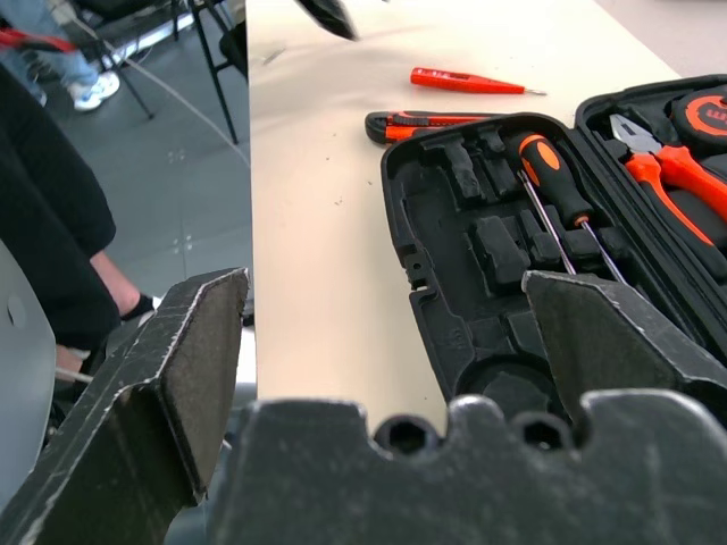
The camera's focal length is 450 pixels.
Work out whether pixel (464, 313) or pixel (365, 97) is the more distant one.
pixel (365, 97)
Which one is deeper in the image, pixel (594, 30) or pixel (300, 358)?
pixel (594, 30)
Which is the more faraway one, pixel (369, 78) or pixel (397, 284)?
pixel (369, 78)
